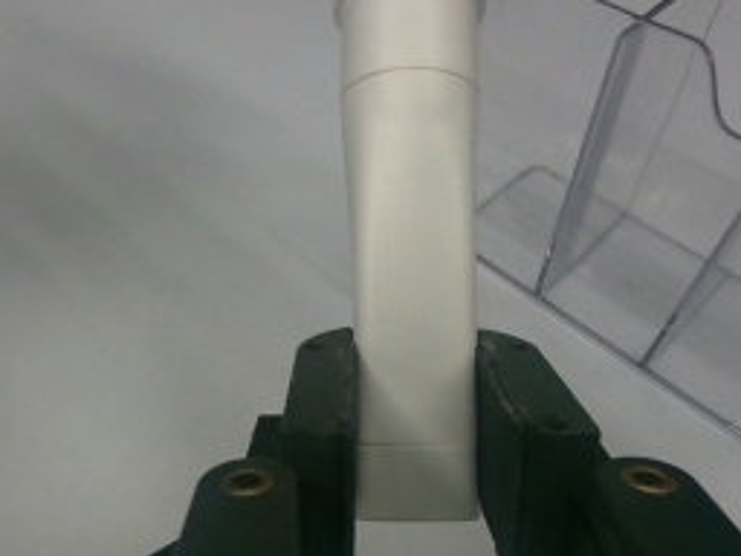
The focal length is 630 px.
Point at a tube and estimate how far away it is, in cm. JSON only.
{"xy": [412, 262], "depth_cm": 9.0}
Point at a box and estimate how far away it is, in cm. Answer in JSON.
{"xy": [727, 262], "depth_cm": 15.4}
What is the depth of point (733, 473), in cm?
18.3
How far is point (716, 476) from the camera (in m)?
0.183
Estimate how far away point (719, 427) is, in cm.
19.1
